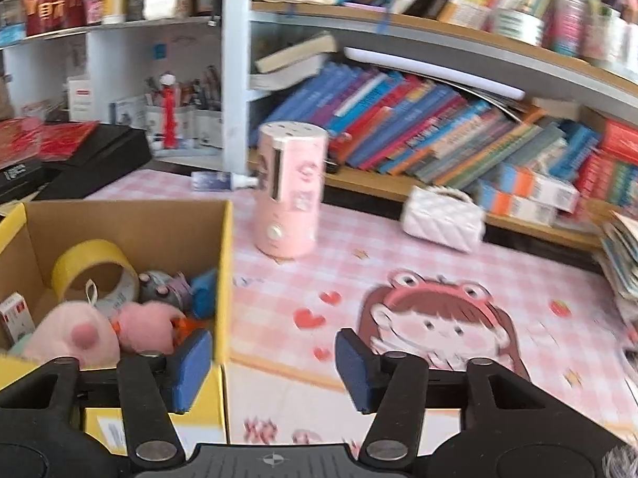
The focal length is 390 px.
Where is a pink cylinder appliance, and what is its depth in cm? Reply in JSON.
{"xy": [290, 188], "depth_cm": 46.4}
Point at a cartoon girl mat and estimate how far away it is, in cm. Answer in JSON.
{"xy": [438, 320], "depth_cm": 42.1}
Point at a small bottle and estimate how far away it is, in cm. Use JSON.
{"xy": [222, 180], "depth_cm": 68.0}
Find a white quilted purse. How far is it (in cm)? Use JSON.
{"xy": [443, 217], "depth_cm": 53.4}
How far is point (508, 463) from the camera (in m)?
0.05
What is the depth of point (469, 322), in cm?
41.7
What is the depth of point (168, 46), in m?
0.96
